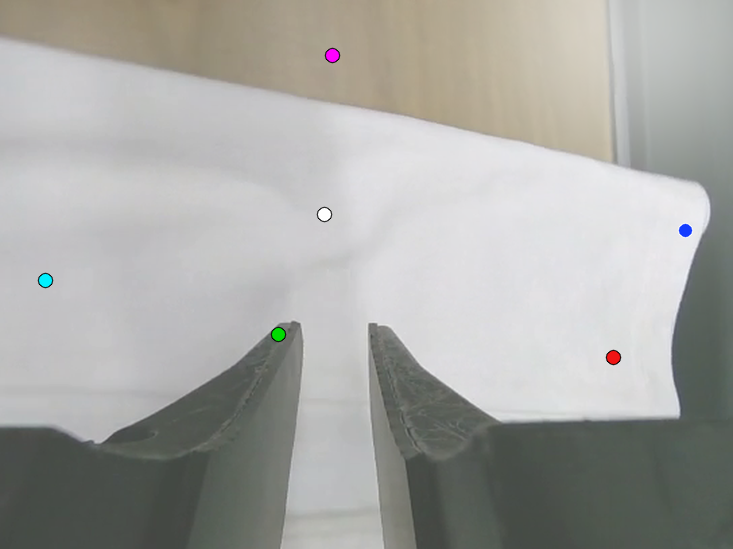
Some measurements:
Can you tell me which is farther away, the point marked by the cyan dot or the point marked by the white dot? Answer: point marked by the white dot
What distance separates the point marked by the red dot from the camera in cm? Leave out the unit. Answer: 25.4
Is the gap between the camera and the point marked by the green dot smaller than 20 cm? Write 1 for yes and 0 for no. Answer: 1
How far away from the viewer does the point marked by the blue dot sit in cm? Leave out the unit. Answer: 26.6
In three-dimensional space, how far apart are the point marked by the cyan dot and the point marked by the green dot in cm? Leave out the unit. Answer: 9.4
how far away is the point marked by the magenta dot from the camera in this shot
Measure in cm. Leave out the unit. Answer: 20.2
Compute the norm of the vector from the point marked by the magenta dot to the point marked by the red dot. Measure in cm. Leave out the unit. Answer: 18.8
